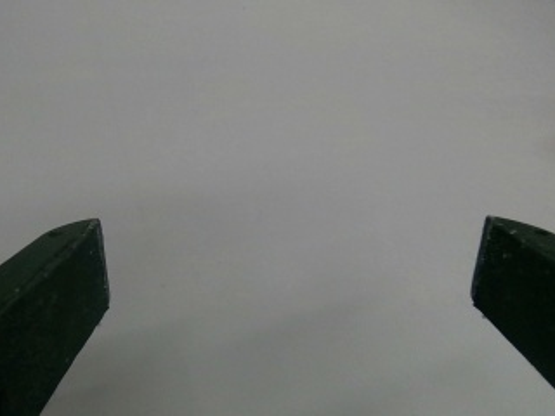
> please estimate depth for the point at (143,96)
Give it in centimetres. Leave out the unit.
25.0
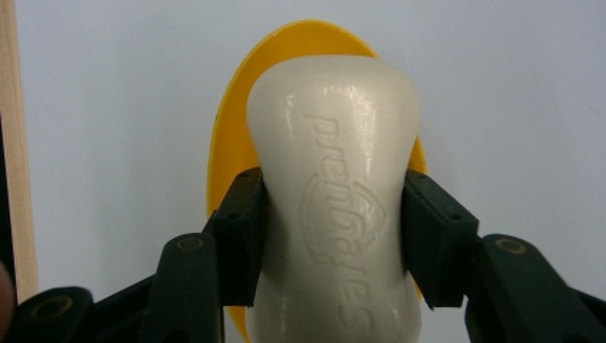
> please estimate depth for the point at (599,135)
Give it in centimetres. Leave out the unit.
18.6
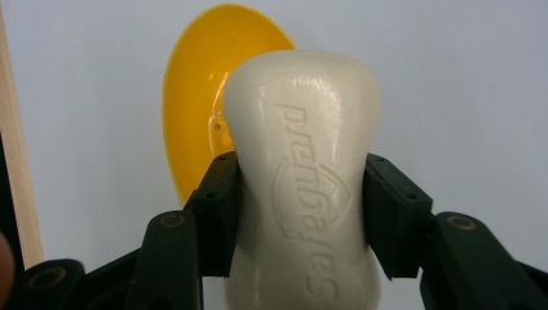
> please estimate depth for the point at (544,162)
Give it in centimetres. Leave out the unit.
21.1
